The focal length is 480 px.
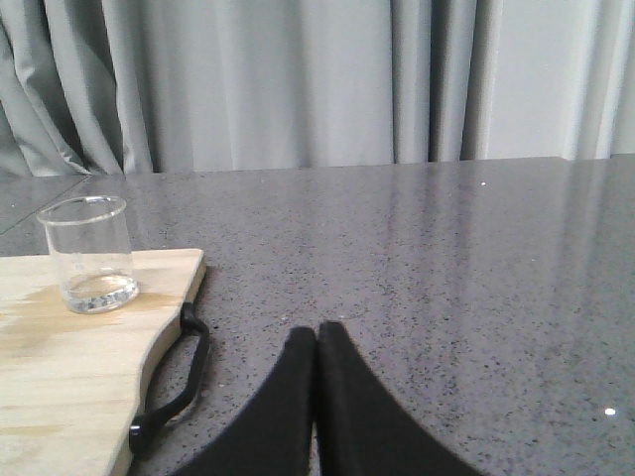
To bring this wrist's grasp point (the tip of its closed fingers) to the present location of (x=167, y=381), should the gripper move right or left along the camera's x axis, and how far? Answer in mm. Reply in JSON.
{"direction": "left", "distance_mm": 84}

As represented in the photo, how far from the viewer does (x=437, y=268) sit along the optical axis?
15.15 inches

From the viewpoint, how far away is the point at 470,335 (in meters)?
0.297

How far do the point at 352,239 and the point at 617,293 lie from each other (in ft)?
0.684

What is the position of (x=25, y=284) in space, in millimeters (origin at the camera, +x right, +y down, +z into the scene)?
(-206, 39, 341)

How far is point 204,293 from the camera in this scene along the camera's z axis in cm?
35.9

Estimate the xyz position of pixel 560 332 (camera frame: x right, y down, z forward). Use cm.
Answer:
(14.5, 6.4, 29.8)

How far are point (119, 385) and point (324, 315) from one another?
0.134 metres

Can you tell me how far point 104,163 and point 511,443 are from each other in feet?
2.105

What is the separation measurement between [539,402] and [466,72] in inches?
21.21

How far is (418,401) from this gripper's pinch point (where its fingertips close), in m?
0.147

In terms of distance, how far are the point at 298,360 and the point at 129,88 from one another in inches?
25.48

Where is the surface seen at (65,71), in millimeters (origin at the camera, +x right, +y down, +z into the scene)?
(-331, -202, 636)

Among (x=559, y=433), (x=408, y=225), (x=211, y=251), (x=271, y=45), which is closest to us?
(x=559, y=433)

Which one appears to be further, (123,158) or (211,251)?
(123,158)

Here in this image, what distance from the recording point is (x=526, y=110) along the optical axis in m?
0.688

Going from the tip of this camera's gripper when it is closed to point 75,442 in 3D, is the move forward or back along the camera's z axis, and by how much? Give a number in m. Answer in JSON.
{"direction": "forward", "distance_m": 0.086}

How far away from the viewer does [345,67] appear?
664mm

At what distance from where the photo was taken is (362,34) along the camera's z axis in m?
0.644

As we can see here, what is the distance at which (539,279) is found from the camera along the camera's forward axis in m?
0.362

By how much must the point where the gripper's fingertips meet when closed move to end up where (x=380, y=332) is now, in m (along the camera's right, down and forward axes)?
(0.036, 0.034, 0.185)

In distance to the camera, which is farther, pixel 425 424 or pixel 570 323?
pixel 570 323

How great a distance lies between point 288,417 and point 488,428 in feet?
0.605

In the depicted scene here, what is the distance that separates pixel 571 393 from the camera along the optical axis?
247 mm

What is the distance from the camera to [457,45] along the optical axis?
2.162ft

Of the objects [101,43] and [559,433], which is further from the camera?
[101,43]

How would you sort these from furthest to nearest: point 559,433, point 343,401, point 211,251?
point 211,251 > point 559,433 > point 343,401
